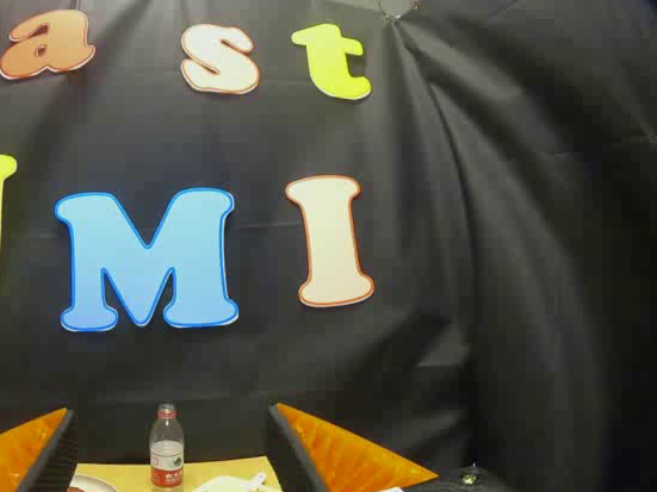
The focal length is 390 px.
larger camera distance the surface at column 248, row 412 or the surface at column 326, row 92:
the surface at column 326, row 92
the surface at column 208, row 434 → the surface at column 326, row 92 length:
94.0cm
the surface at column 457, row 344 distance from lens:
93.1cm
